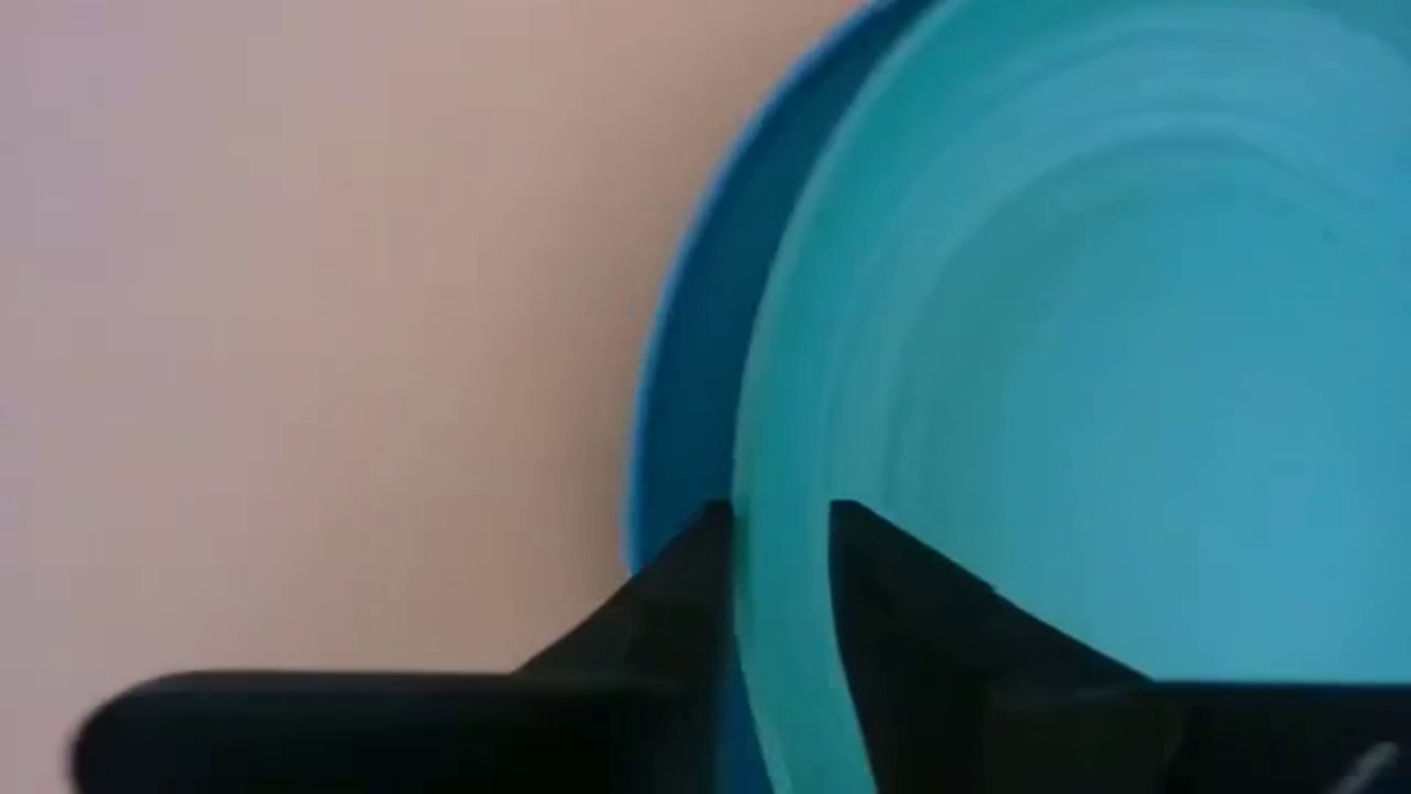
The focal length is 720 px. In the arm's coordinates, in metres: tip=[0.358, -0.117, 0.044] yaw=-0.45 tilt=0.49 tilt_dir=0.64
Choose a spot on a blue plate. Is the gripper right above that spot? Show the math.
Blue plate: pixel (686, 378)
Going straight down, the gripper lands at: (757, 523)
Offset right in the image ≈ -0.011 m
Offset up in the image ≈ 0.026 m
Image right, in the arm's axes = (cos(yaw), sin(yaw)) = (cos(-0.45), sin(-0.45)) = (0.900, -0.435)
Image up, in the arm's axes = (-sin(yaw), cos(yaw)) = (0.435, 0.900)
Move = offset right × image right + offset up × image up = -0.011 × (0.900, -0.435) + 0.026 × (0.435, 0.900) = (0.001, 0.028) m
Target = tip + move = (0.358, -0.117) + (0.001, 0.028) = (0.359, -0.089) m
Distance to move = √(0.001² + 0.028²) = 0.028 m
Lined up (within 0.02 m)? 0.028 ≥ 0.02, so no
